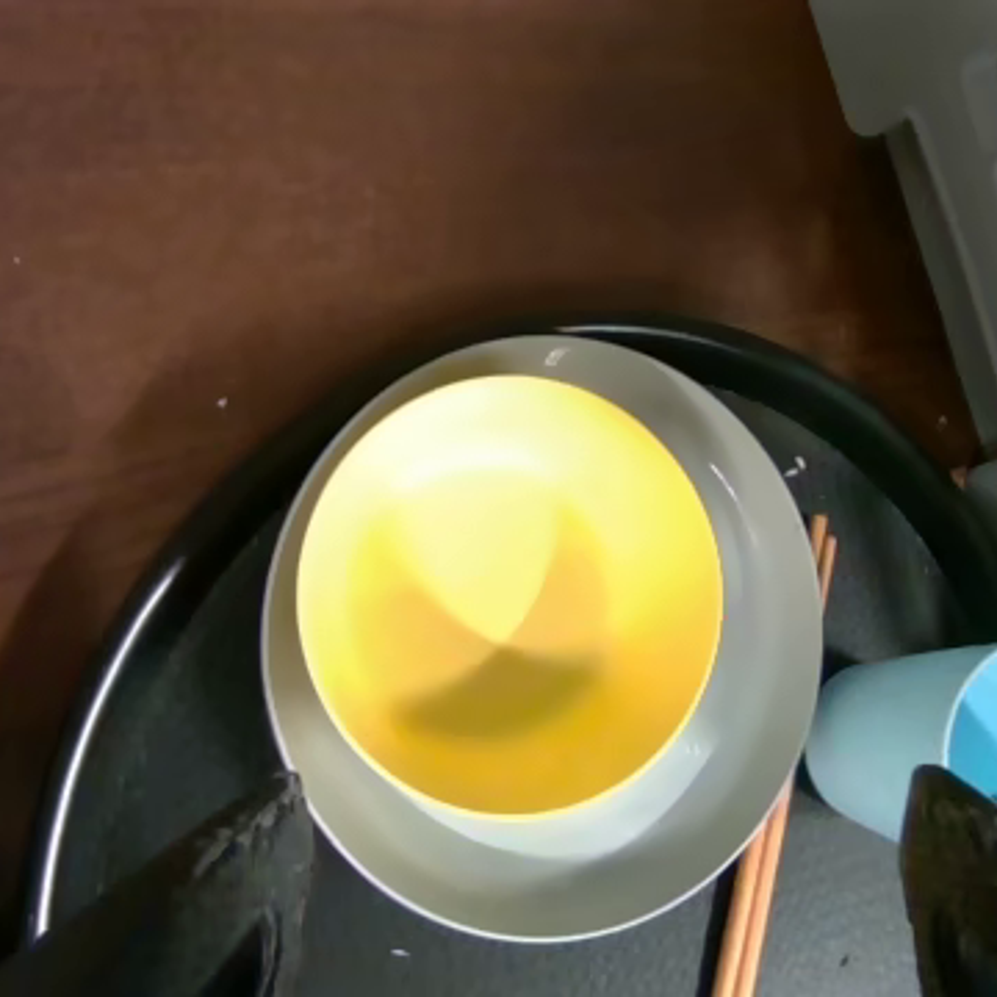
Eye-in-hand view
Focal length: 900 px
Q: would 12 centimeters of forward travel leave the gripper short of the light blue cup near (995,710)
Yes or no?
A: Yes.
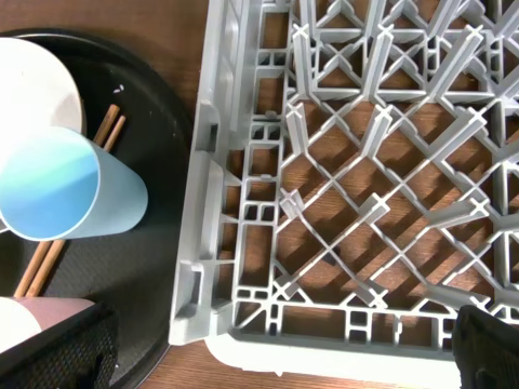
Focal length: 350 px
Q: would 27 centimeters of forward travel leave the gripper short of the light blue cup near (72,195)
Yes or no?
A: No.
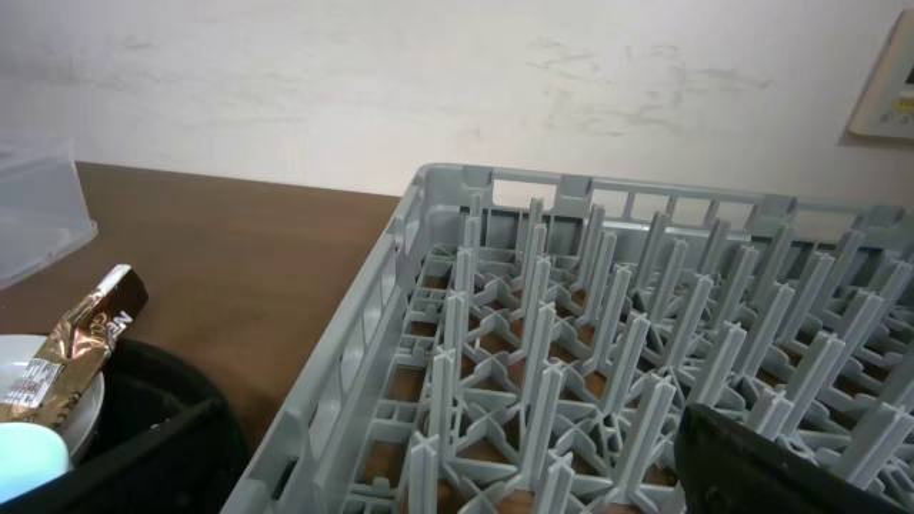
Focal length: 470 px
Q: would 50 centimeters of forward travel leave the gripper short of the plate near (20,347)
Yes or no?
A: No.
